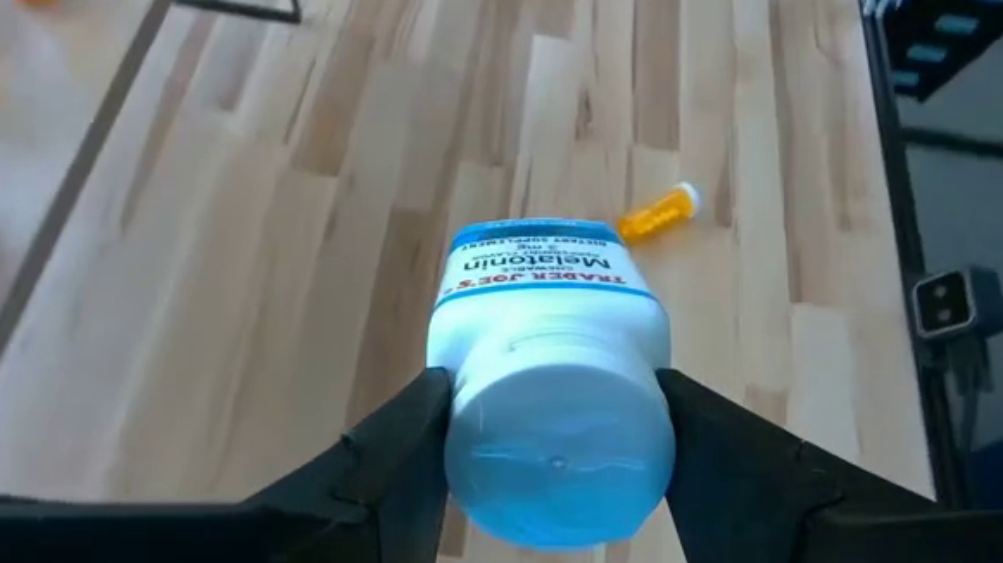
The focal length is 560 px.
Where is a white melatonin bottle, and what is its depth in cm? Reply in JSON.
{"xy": [549, 368], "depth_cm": 8.6}
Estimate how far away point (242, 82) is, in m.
0.447
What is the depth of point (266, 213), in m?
0.408
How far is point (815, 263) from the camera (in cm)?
43.8
